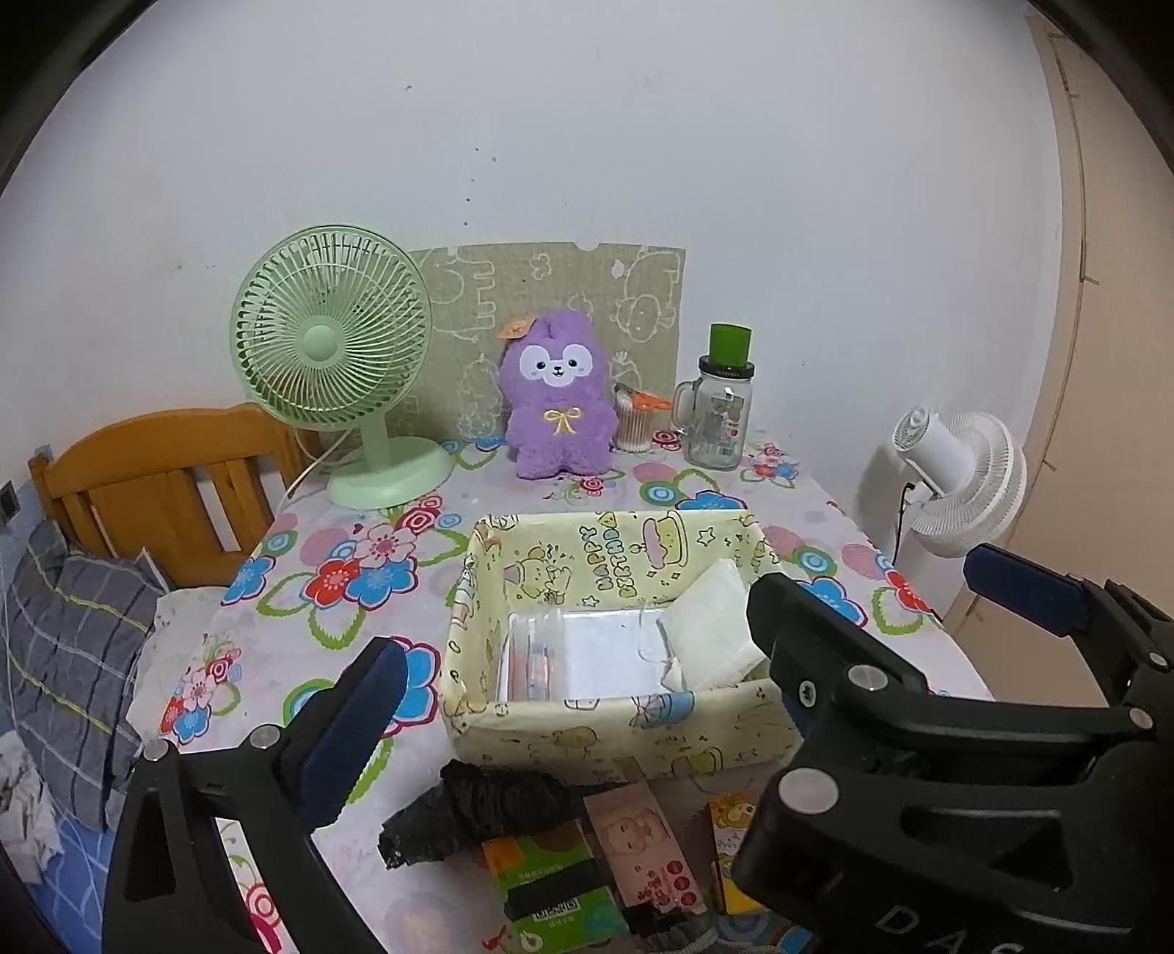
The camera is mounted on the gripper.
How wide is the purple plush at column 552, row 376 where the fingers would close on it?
12.0 cm.
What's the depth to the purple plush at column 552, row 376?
53.5 cm.
